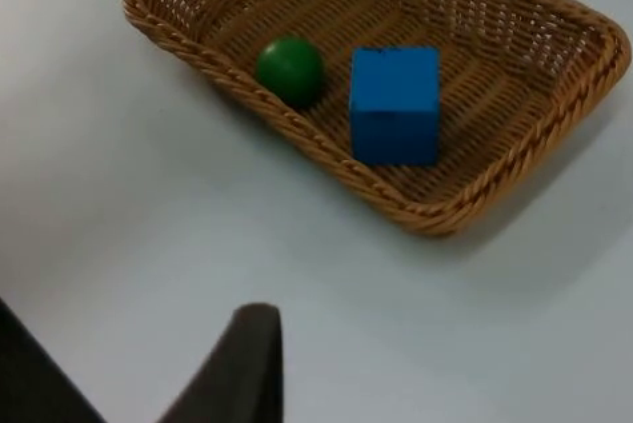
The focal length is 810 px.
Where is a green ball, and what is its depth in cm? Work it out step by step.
Location: (288, 67)
Endpoints: (266, 48), (321, 91)
Size in the image = sqrt((321 - 266)^2 + (91 - 48)^2) = 70 px
Physical size: about 4.4 cm
Depth = focal length * physical size / size in the image = 810 * 4.4 / 70 = 50.9 cm
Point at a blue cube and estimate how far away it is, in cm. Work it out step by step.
Location: (395, 80)
Endpoints: (393, 47), (393, 163)
Size in the image = 163 - 47 = 116 px
Physical size: about 6.8 cm
Depth = focal length * physical size / size in the image = 810 * 6.8 / 116 = 47.5 cm
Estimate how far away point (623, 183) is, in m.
0.485
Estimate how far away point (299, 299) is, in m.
0.444
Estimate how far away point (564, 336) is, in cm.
42.2
